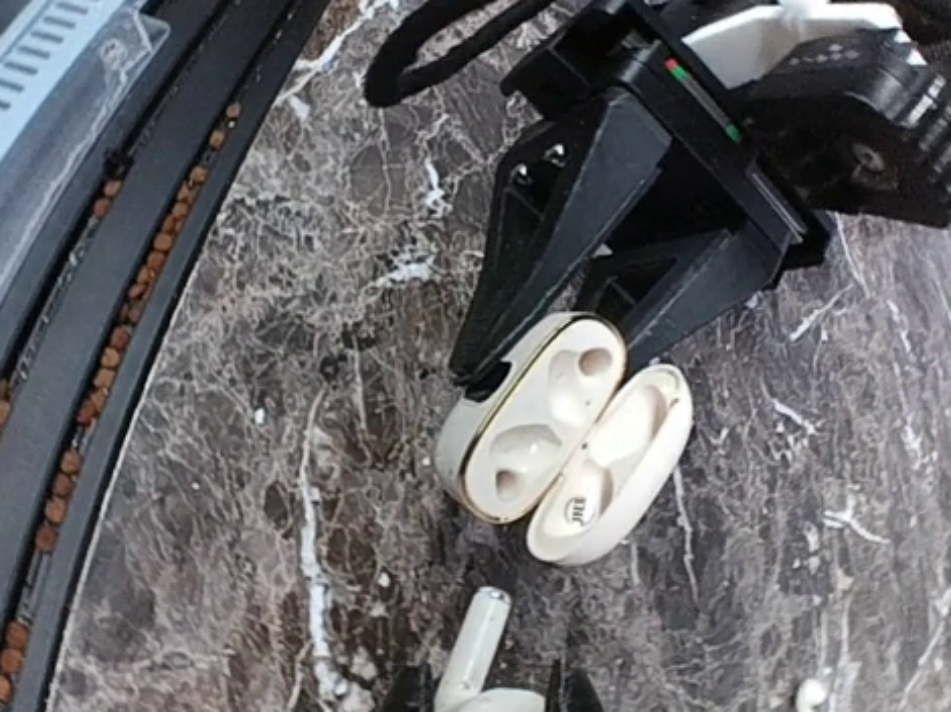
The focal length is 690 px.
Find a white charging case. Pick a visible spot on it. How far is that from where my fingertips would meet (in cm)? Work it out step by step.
Where the fingertips would meet: at (488, 697), depth ≈ 9.4 cm
White charging case: at (575, 450), depth ≈ 15.8 cm
Forward = object depth - fingertip depth = 15.8 - 9.4 = 6.4 cm
Right of the fingertips ≈ 2.0 cm
Down from the fingertips ≈ -2.8 cm
Straight-line distance = √(forward² + right² + down²) = √(6.4² + 2.0² + (-2.8)²) = 7.3 cm
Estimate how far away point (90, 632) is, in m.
0.176
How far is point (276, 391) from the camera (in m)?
0.237
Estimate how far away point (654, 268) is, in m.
0.192
